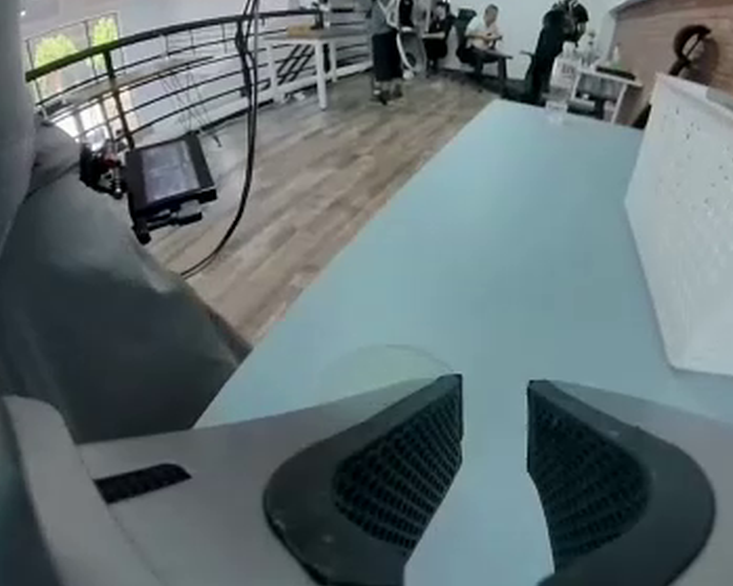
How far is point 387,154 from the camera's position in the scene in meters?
2.227

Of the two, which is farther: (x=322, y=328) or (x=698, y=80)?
(x=698, y=80)

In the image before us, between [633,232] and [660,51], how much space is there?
6.315 feet

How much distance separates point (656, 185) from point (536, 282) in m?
0.186

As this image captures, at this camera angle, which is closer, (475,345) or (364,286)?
(475,345)

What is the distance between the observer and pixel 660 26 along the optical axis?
911 mm

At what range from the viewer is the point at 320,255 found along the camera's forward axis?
60.03 inches

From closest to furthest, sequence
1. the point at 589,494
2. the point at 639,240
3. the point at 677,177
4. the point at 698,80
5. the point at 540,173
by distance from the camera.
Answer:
the point at 589,494 → the point at 677,177 → the point at 639,240 → the point at 540,173 → the point at 698,80

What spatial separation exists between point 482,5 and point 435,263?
16.044 ft

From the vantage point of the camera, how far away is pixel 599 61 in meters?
1.495

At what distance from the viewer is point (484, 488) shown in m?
0.187

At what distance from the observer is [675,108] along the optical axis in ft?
0.603

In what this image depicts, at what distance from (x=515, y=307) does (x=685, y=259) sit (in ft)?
0.532

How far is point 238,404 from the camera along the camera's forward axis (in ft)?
0.828

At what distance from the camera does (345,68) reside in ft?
12.725

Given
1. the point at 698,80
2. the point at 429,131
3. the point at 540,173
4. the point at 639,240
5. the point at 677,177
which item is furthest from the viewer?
the point at 429,131

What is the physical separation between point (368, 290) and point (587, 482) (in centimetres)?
25.7

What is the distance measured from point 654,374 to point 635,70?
2.606 metres

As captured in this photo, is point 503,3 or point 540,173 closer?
point 540,173

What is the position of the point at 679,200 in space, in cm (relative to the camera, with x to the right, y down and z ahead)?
(28.0, -7.4, 18.7)

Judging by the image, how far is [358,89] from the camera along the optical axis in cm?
370.8

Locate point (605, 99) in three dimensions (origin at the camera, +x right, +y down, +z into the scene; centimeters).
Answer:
(154.8, -129.4, 145.6)

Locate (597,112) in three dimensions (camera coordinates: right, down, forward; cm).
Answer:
(145.0, -116.9, 146.7)
